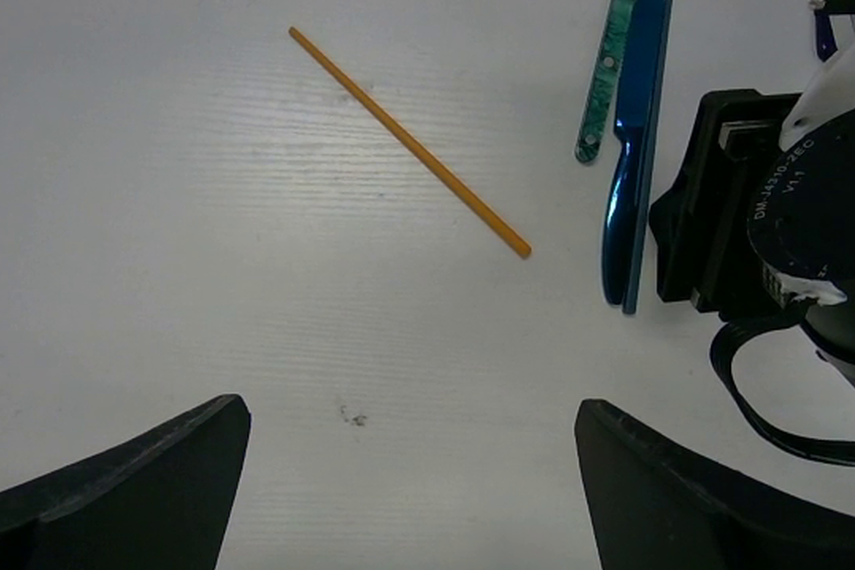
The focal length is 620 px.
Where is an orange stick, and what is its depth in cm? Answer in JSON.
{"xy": [444, 175], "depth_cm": 35.2}
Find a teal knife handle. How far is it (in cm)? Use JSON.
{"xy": [621, 218], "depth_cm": 35.5}
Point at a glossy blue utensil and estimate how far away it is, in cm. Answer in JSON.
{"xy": [635, 91], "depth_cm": 35.4}
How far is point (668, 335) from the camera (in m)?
0.359
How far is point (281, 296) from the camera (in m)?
0.353
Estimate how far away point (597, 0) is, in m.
0.356
